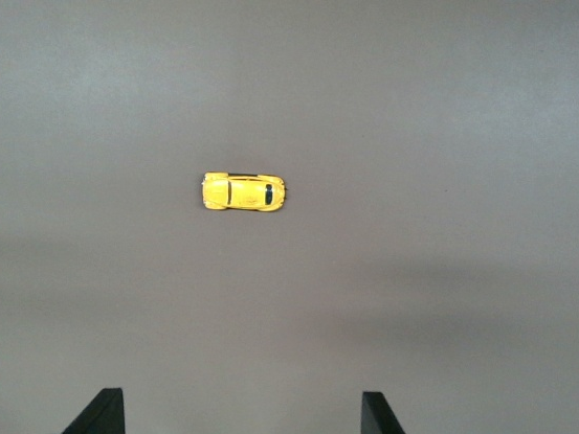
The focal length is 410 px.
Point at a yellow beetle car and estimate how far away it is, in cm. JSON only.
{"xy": [226, 190], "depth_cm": 50.8}
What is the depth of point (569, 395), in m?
0.603
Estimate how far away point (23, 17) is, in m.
0.488
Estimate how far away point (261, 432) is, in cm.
63.0
